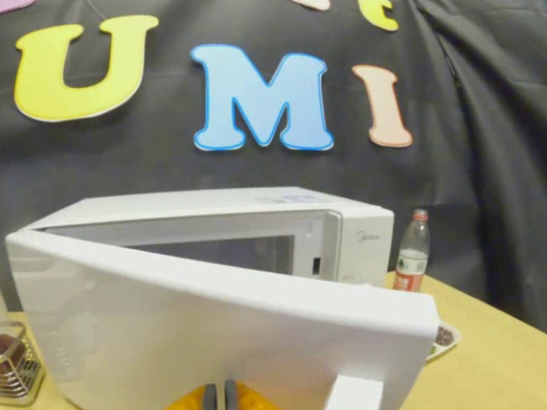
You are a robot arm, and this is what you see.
checking depth order, the surface at (294, 230) or the surface at (174, 308) nearer the camera?

The surface at (174, 308) is closer to the camera.

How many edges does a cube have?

12 edges

is the white microwave located at (273, 228) nearer to camera compared to the surface at (228, 177)

yep

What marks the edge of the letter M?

The letter M has a darker blue outline along its edge.

How far do you reckon the surface at (455, 131) is from the white microwave located at (273, 228)? I need it in m.

approx 1.06 m

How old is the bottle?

Can't tell from the photo.

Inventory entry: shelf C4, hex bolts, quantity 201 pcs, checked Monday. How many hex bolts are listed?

201 pcs

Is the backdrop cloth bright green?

No, the backdrop cloth is black or dark grey.

What depth would a depth sensor at the camera report for the surface at (114, 302)? I need it in m.

0.16 m, roughly.

